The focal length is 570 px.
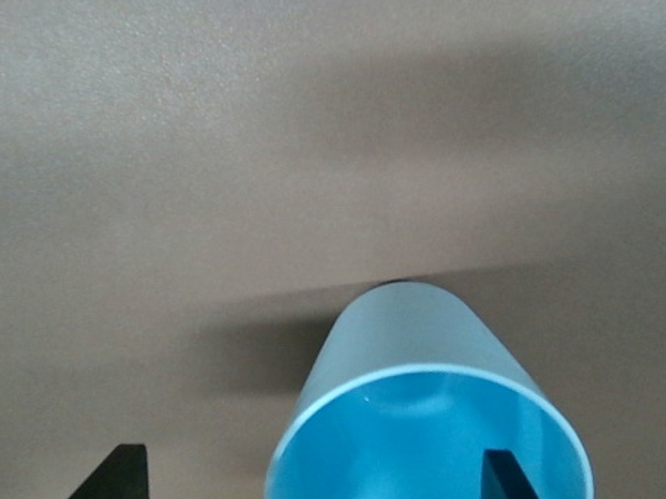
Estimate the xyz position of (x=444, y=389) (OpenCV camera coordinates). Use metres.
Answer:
(0.042, 0.053, 0.213)

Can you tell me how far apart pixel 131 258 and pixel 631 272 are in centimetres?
17.8

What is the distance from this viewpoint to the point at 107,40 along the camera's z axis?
0.183 m

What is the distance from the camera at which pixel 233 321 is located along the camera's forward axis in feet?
0.687

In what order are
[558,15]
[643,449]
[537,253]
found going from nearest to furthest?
[558,15], [537,253], [643,449]

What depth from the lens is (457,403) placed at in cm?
20.8

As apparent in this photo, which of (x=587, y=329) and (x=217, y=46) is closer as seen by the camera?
(x=217, y=46)

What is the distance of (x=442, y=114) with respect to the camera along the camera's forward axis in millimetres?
185

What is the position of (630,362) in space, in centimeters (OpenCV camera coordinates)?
(11.1, 4.2, 20.6)

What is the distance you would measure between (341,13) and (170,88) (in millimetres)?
60

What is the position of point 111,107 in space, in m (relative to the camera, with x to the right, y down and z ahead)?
(-0.072, -0.047, 0.189)

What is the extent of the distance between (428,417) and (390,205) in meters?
0.082

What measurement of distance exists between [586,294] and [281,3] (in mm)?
143

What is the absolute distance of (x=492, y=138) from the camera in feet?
0.610

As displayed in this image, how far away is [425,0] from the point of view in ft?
0.575

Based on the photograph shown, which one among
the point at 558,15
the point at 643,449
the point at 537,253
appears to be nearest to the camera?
the point at 558,15

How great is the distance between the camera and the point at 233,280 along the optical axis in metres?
0.205

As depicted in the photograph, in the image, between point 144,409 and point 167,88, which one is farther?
point 144,409

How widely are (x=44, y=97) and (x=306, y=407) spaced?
138mm

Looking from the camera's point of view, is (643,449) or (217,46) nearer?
(217,46)

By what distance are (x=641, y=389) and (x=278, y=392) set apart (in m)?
0.138

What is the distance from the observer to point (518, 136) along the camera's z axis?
18.5 cm

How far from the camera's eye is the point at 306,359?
21.3cm
